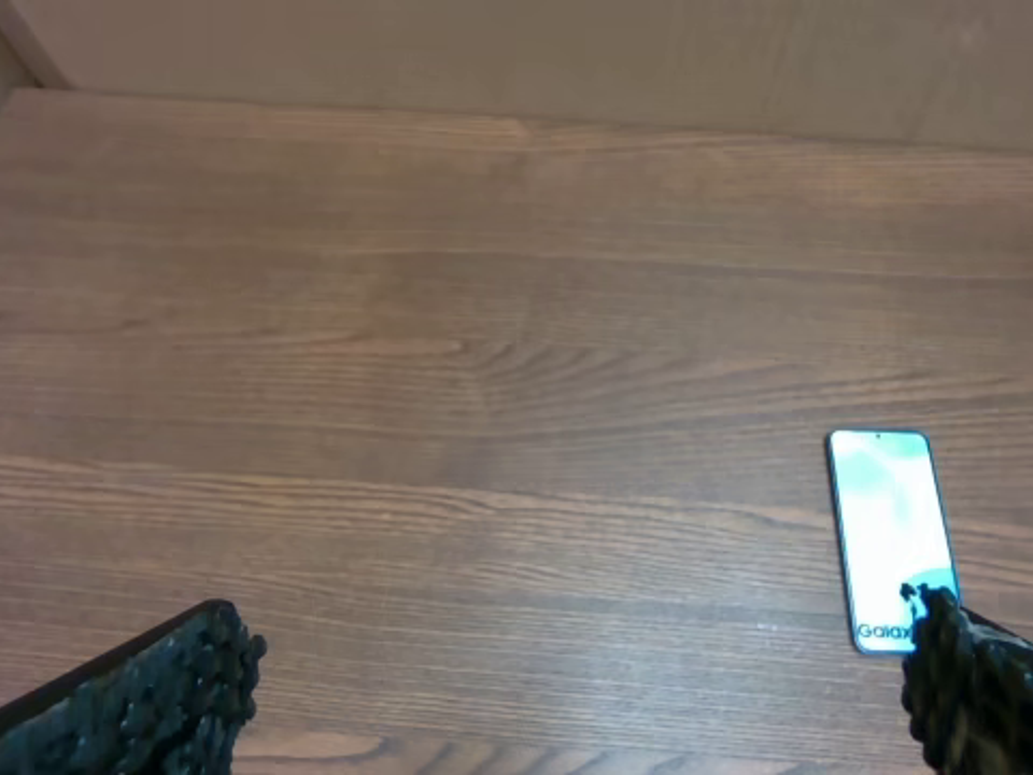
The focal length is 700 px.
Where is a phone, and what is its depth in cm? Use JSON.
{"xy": [889, 504], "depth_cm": 49.7}
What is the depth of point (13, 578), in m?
0.461
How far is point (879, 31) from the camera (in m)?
0.580
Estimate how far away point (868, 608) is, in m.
0.464
